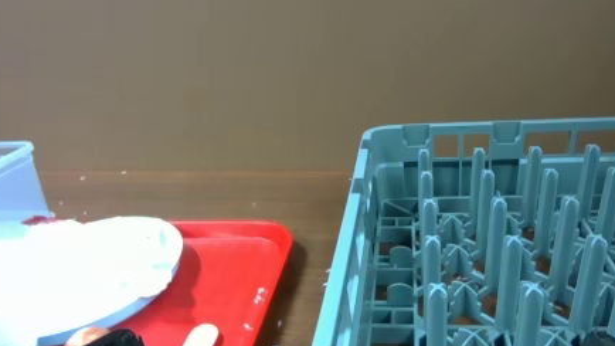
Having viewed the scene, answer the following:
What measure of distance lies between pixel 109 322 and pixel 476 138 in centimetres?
37.9

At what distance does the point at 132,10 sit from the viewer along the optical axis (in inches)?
24.68

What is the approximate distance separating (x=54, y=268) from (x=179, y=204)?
0.174 metres

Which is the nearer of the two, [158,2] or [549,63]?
[549,63]

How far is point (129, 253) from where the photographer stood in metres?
0.453

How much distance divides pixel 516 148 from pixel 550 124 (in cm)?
4.1

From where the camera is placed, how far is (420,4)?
527 millimetres

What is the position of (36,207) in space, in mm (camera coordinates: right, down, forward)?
(-309, 40, 562)

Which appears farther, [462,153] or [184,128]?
[184,128]

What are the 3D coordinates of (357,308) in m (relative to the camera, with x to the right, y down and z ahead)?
(0.033, 0.087, 0.292)

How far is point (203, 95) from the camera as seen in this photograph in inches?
25.62

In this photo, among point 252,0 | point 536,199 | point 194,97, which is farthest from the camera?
point 194,97

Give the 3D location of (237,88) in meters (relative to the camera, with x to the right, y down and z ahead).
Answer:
(-0.091, -0.113, 0.632)

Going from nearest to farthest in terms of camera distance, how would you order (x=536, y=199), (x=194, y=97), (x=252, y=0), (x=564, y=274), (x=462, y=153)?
(x=564, y=274) < (x=536, y=199) < (x=462, y=153) < (x=252, y=0) < (x=194, y=97)

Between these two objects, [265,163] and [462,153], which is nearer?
[462,153]

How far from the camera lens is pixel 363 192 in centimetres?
37.2

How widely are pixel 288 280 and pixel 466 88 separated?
1.045 ft

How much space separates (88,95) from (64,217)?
191 millimetres

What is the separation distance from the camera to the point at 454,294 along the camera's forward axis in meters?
0.343

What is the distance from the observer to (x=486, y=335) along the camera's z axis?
1.016ft

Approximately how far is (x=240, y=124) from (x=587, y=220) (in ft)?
1.469

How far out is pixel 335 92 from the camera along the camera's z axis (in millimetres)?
598

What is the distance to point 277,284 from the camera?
1.337 feet
